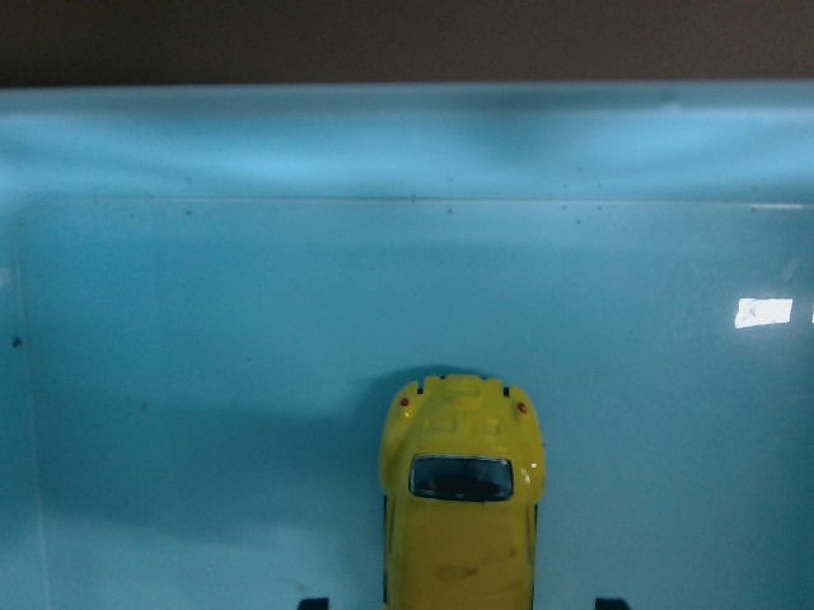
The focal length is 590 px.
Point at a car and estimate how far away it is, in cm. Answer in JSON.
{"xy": [462, 456], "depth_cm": 15.0}
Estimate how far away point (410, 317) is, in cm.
18.3
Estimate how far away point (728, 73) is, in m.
0.165
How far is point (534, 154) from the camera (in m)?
0.170
